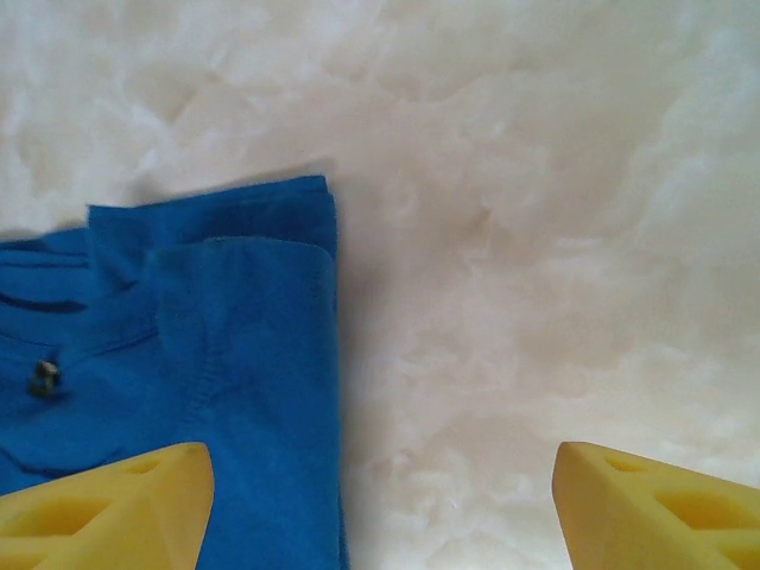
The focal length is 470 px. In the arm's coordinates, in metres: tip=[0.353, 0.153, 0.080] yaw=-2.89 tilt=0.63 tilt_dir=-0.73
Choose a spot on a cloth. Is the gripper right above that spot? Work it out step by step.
Cloth: pixel (194, 333)
Spot straight below the gripper: (457, 407)
Gap right in the picture: about -0.084 m
Gap up in the picture: about 0.025 m
Picture right, in the arm's axes = (cos(yaw), sin(yaw)) = (cos(-2.89), sin(-2.89)) = (-0.969, -0.249)
Picture up, in the arm's axes = (-sin(yaw), cos(yaw)) = (0.249, -0.969)
Move = gap right * picture right + gap up * picture up = -0.084 * (-0.969, -0.249) + 0.025 * (0.249, -0.969) = (0.088, -0.003) m
Target = tip + move = (0.353, 0.153) + (0.088, -0.003) = (0.441, 0.150) m
Length of the move = sqrt(0.088^2 + (-0.003)^2) = 0.088 m
Lined up (within 0.02 m)? 0.088 >= 0.02, so no
